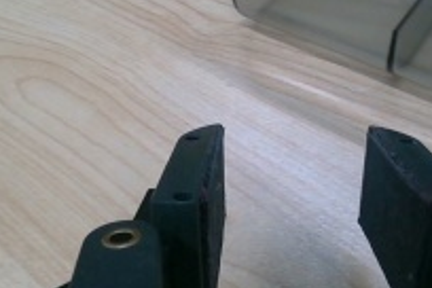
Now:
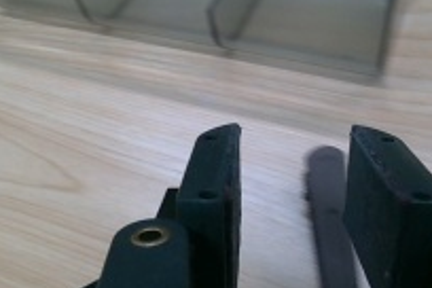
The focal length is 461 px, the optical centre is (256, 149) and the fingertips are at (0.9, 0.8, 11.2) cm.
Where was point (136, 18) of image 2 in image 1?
out of view
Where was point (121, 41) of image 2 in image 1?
[415, 100]
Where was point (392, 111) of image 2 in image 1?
out of view
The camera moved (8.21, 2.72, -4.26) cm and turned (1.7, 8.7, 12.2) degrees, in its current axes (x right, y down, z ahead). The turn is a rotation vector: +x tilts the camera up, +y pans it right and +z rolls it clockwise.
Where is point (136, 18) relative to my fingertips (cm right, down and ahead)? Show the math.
Same point in image 1: out of view, so can't triangulate
Estimated depth ≈ 18.7 cm
Right of the camera = (x − centre x) × depth / focal length = (136 − 256) × 18.7 / 461 = -4.9 cm
Down from the camera = (y − centre y) × depth / focal length = (18 − 149) × 18.7 / 461 = -5.3 cm
Offset = (right, down, depth) − fingertips = (-4.9, -5.3, 18.7) − (0.9, 0.8, 11.2) = (-5.8, -6.1, 7.5) cm
If I closed now, would that point be between the fingertips? no
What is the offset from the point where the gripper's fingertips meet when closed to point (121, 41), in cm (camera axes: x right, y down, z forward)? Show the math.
Same point in image 1: (415, 100)
Lens distortion: small
Corrected for the turn = (415, 100) rotated by (-1.7, -8.7, -12.2) degrees = (328, 91)
Disparity in x = 328 − 121 = 207 px
Pixels from centre = 328 − 256 = 72 px
Depth = (focal length × move right − pixels from centre × move ahead) / disparity = (461 × 8.21 − 72 × (-4.26)) / 207 = (3784.81 − (-306.72)) / 207 = 4091.53 / 207 = 19.8 cm
Right of the camera = (x − centre x) × depth / focal length = (121 − 256) × 19.8 / 461 = -5.8 cm
Down from the camera = (y − centre y) × depth / focal length = (41 − 149) × 19.8 / 461 = -4.6 cm
Offset = (right, down, depth) − fingertips = (-5.8, -4.6, 19.8) − (0.9, 0.8, 11.2) = (-6.7, -5.4, 8.6) cm
If I closed now, would that point be between the fingertips? no
